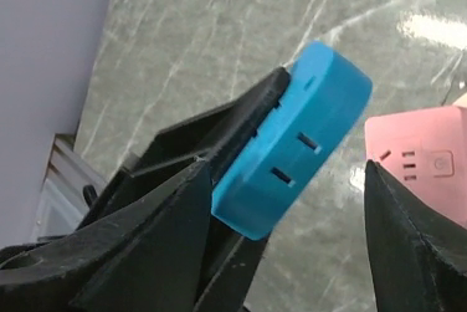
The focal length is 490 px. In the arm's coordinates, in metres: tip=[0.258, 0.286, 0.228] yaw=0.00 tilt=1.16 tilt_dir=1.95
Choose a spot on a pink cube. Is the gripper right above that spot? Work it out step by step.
Pink cube: at (448, 160)
Spot straight below the gripper: (292, 174)
Error right in the picture ≈ -0.005 m (as if seen from straight overhead; perspective puts the point's pixel right of the landing spot)
Error up in the picture ≈ 0.009 m
Picture right, in the arm's axes = (cos(yaw), sin(yaw)) = (cos(0.00), sin(0.00)) = (1.000, 0.000)
Picture up, in the arm's axes = (-sin(yaw), cos(yaw)) = (0.000, 1.000)
Move = error right * picture right + error up * picture up = -0.005 * (1.000, 0.000) + 0.009 * (0.000, 1.000) = (-0.005, 0.009) m
New position = tip + move = (0.258, 0.286) + (-0.005, 0.009) = (0.253, 0.295) m
Distance to move = sqrt((-0.005)^2 + 0.009^2) = 0.010 m
Lined up (within 0.02 m)? 0.010 < 0.02, so yes
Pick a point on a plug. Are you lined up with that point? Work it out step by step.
Plug: at (293, 136)
Spot straight below the gripper: (292, 174)
Error right in the picture ≈ 0.003 m
Error up in the picture ≈ 0.011 m
Picture right, in the arm's axes = (cos(yaw), sin(yaw)) = (cos(0.00), sin(0.00)) = (1.000, 0.000)
Picture up, in the arm's axes = (-sin(yaw), cos(yaw)) = (0.000, 1.000)
Move = error right * picture right + error up * picture up = 0.003 * (1.000, 0.000) + 0.011 * (0.000, 1.000) = (0.003, 0.011) m
New position = tip + move = (0.258, 0.286) + (0.003, 0.011) = (0.261, 0.297) m
Distance to move = sqrt(0.003^2 + 0.011^2) = 0.011 m
Lined up (within 0.02 m)? 0.011 < 0.02, so yes
